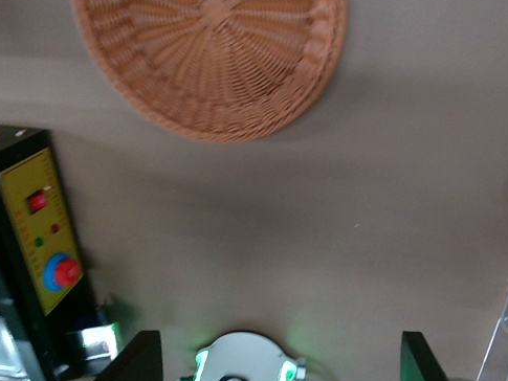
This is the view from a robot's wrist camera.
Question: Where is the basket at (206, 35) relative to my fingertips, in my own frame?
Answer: Left by 4.5 in; up by 8.0 in; forward by 14.1 in

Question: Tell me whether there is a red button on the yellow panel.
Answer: Yes, there is.

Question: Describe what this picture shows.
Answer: A round woven wicker item lies on a plain grey-brown surface, with a black device with a yellow control panel at the left and dark gripper parts and a rounded white object along the bottom edge.

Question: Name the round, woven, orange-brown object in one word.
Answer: Basket

